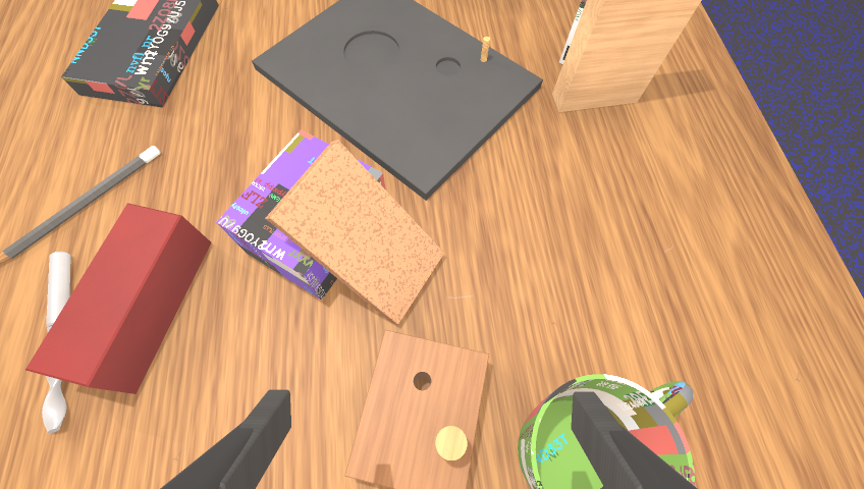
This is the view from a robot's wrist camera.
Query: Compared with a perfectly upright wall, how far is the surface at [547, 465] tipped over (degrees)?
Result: 90 deg
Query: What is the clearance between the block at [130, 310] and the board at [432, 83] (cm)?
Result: 12 centimeters
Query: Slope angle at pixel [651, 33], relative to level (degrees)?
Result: 90 deg
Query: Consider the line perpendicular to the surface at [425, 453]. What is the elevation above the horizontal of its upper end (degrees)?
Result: 90 deg
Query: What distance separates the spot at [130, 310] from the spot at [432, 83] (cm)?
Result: 26 centimeters
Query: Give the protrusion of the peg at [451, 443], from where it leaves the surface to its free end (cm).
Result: 2 centimeters
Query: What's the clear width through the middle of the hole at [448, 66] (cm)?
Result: 2 centimeters
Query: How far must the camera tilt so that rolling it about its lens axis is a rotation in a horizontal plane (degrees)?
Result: 24 deg
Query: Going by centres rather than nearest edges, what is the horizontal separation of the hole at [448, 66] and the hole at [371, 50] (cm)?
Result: 7 centimeters
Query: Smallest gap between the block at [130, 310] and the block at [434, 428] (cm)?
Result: 14 centimeters
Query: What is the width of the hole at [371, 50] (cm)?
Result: 5 centimeters
